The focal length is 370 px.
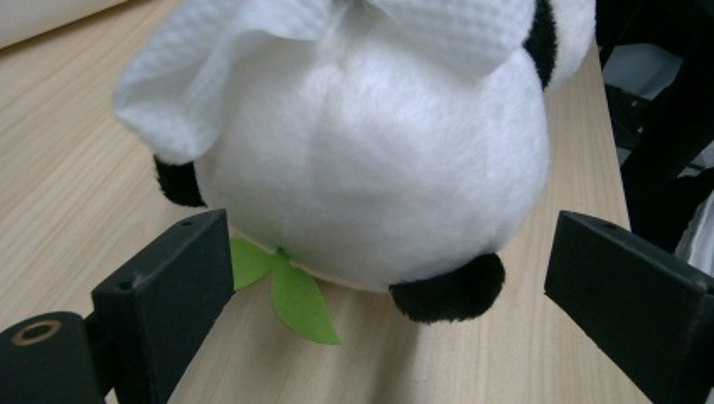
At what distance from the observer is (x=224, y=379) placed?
148mm

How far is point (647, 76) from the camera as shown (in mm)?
1303

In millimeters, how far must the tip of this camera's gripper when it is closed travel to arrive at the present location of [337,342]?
73

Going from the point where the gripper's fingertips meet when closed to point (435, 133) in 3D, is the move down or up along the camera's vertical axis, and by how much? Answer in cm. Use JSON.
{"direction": "up", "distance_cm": 2.5}

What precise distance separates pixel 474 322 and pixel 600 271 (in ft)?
0.37

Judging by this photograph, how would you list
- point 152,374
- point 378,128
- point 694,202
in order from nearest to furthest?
point 152,374 < point 378,128 < point 694,202

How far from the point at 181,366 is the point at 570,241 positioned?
8.0 centimetres

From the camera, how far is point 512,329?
172mm

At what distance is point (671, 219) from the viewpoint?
1.104 feet

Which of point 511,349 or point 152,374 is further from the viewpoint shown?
point 511,349

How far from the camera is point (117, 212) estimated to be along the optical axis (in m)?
0.18

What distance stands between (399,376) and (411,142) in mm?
109

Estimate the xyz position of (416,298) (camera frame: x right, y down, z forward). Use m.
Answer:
(0.019, 0.030, 0.114)

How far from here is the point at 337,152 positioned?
95mm

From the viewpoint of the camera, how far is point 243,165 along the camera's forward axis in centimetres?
10.5

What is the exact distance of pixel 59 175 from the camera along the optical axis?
191 mm

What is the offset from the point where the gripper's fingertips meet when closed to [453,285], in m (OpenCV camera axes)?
(0.021, 0.019, 0.001)

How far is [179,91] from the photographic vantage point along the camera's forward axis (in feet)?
0.31

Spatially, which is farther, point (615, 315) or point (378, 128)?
point (378, 128)

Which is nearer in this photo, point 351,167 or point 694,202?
point 351,167

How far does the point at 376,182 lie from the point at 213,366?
0.11 m

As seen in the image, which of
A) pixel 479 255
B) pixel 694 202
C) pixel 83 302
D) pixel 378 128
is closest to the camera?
pixel 378 128

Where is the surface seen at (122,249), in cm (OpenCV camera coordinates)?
(-11.2, 2.3, 17.2)

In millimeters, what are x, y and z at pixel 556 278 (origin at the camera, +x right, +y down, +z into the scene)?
(45, 17, 81)

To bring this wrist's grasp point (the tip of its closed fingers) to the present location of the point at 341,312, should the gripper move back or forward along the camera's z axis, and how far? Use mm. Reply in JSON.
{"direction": "forward", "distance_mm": 54}

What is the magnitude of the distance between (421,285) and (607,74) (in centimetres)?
163.4

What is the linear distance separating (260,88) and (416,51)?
0.138 feet
